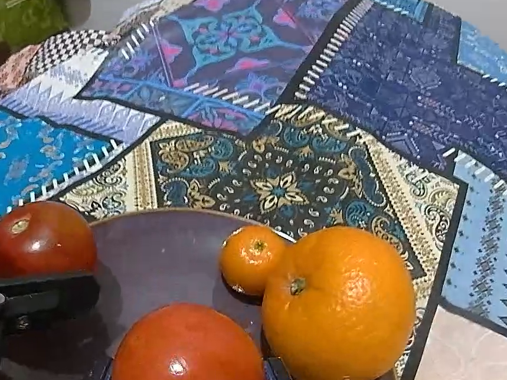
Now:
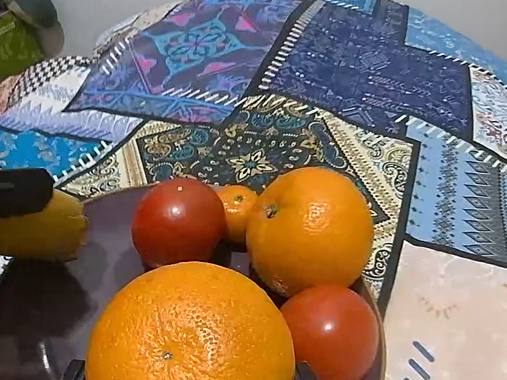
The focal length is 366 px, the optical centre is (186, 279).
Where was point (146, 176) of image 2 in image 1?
[156, 193]
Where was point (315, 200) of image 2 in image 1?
[356, 282]
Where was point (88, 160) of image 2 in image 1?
[94, 163]
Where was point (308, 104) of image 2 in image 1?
[350, 124]
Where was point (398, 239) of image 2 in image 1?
[432, 303]
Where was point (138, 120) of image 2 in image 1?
[155, 119]
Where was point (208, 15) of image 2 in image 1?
[243, 2]
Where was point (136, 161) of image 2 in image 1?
[147, 171]
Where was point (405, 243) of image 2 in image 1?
[439, 309]
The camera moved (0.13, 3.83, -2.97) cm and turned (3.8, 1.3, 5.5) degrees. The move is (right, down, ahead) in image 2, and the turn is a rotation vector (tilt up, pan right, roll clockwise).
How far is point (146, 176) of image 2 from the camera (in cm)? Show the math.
In image 1: (156, 193)
Lens distortion: small
Corrected for the turn = (156, 193) rotated by (-3.8, -1.3, -5.5) degrees = (141, 222)
Disparity in y = 222 − 176 = 46 px
Pixels from centre = 222 − 279 = -57 px
Depth = (focal length × move down − pixels from centre × move ahead) / disparity = (366 × 3.83 − (-57) × (-2.97)) / 46 = (1401.78 − 169.29) / 46 = 1232.49 / 46 = 26.8 cm
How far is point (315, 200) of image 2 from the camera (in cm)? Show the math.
In image 1: (356, 282)
Lens distortion: too large to triangulate
Depth by eye ≈ 15.2 cm
